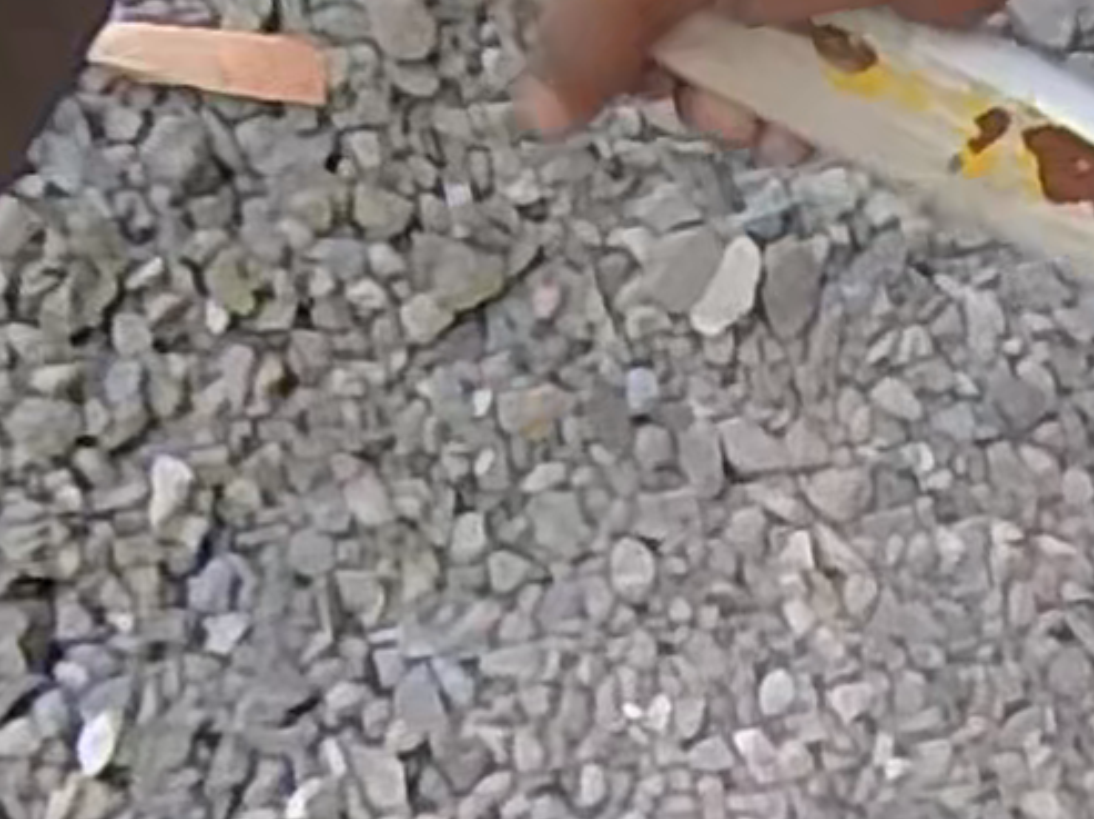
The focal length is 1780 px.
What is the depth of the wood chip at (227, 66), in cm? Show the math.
Endpoints: (91, 49), (335, 79)
True size ≈ 9.0 cm
Size in the image = √((335 − 91)² + (79 − 49)²) = 246 px
Depth = focal length × true size ÷ size in the image = 1780 × 9.0 ÷ 246 = 65.1 cm
